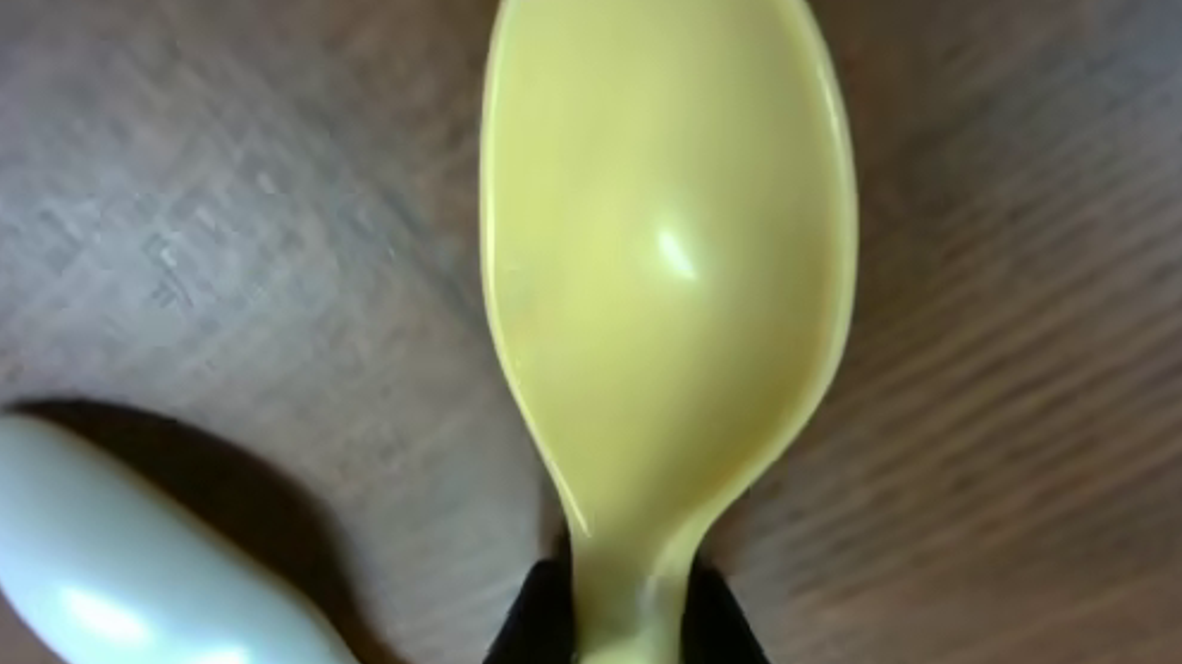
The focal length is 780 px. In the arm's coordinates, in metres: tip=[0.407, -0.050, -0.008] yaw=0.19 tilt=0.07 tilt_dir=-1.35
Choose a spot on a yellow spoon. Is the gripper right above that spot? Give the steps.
Yellow spoon: at (665, 247)
Spot straight below the gripper: (626, 599)
Error right in the image ≈ 0.004 m
Error up in the image ≈ 0.047 m
Image right, in the arm's axes = (cos(yaw), sin(yaw)) = (cos(0.19), sin(0.19)) = (0.982, 0.189)
Image up, in the arm's axes = (-sin(yaw), cos(yaw)) = (-0.189, 0.982)
Move = error right · image right + error up · image up = 0.004 · (0.982, 0.189) + 0.047 · (-0.189, 0.982) = (-0.005, 0.047) m
New position = tip + move = (0.407, -0.050) + (-0.005, 0.047) = (0.402, -0.003) m
Distance to move = √((-0.005)² + 0.047²) = 0.047 m
Lined up (within 0.02 m)? 0.047 ≥ 0.02, so no
